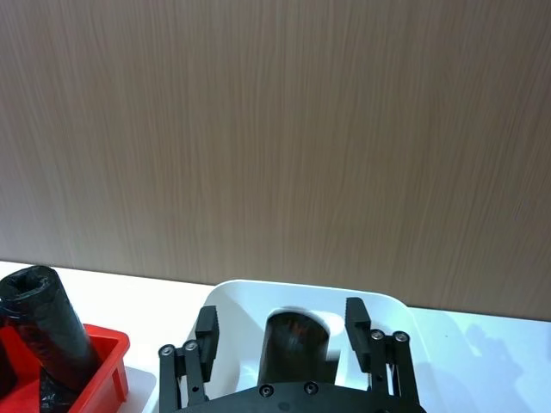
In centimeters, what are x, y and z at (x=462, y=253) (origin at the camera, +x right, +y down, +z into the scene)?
(25.6, 6.3, 45.6)

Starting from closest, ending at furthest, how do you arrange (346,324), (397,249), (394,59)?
(346,324), (394,59), (397,249)

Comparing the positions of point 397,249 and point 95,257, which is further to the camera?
point 95,257

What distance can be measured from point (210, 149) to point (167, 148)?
2.33 inches

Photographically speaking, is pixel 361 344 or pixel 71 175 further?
pixel 71 175

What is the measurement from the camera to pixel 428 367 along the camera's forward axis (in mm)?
272

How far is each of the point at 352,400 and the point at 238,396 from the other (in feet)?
0.120

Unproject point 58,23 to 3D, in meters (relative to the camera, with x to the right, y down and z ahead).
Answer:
(-0.256, -0.219, 0.401)

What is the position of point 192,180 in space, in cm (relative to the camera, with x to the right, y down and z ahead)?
(-11.1, -3.7, 46.5)

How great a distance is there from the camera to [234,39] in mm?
382

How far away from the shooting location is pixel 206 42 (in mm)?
388

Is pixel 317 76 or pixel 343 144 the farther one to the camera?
pixel 343 144

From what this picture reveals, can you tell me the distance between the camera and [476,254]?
17.89 inches

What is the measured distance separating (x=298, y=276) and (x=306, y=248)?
0.051 m

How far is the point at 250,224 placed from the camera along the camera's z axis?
1.583 ft

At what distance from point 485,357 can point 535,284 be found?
0.440 ft

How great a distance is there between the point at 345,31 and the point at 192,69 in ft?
0.593

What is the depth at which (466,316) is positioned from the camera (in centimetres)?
48.4

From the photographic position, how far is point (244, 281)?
34.7cm

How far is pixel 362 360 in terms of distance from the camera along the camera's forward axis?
5.41 inches

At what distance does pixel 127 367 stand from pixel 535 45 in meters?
0.564

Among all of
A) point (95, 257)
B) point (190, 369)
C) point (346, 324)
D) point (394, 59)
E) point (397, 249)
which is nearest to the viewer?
point (190, 369)

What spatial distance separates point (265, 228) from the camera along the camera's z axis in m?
0.482
